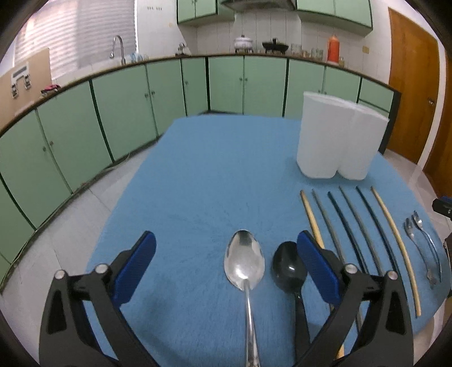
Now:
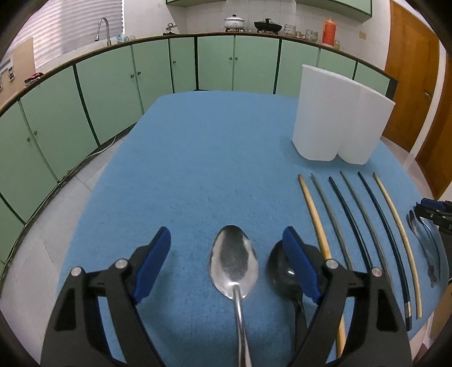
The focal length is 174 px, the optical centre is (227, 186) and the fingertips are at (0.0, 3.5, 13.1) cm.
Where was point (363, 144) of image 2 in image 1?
[360, 161]
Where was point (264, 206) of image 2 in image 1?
[270, 217]
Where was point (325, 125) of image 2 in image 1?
[324, 146]
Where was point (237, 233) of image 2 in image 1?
[247, 236]
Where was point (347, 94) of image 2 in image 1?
[342, 118]
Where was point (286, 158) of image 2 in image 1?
[290, 176]
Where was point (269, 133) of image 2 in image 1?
[276, 154]
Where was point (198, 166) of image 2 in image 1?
[213, 183]
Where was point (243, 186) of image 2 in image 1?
[252, 200]
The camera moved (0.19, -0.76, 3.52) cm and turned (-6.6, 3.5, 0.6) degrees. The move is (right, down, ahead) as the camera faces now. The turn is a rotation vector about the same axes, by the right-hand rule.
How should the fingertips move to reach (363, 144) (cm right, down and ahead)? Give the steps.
Match in image 1: (360, 161)
Lens distortion: too large to triangulate
Depth ≈ 19.8 cm
Right of the camera ≈ 20.6 cm
Down from the camera ≈ -6.3 cm
Offset = (right, down, depth) − fingertips = (20.6, -6.3, 19.8) − (0.0, 3.5, 13.1) = (20.6, -9.8, 6.7) cm
Between the fingers? no
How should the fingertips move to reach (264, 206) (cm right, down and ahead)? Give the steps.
Match in image 1: (270, 217)
Lens distortion: small
Corrected for the turn = (270, 217) rotated by (6.6, -3.5, -0.6) degrees = (259, 196)
Shift in y = 196 − 206 = -10 px
Pixels from centre = 196 − 186 = 10 px
Depth = (focal length × move down − pixels from centre × move ahead) / shift = (174 × (-0.76) − 10 × 3.52) / (-10) = (-132.24 − 35.2) / (-10) = -167.44 / (-10) = 16.7 cm
Right of the camera ≈ 3.7 cm
Down from the camera ≈ 2.0 cm
Offset = (right, down, depth) − fingertips = (3.7, 2.0, 16.7) − (0.0, 3.5, 13.1) = (3.7, -1.5, 3.6) cm
Between the fingers? no
